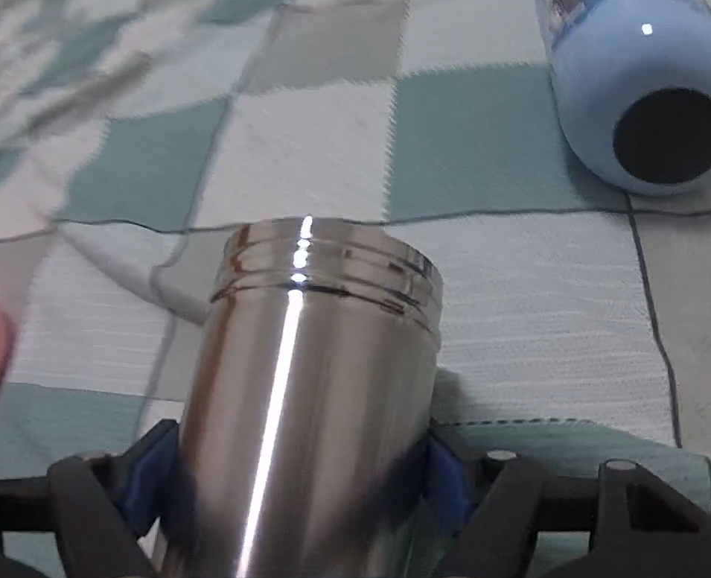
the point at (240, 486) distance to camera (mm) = 99
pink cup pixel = No pink cup visible
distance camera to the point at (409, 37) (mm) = 308
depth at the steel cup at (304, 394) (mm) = 105
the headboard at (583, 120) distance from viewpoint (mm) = Headboard not visible
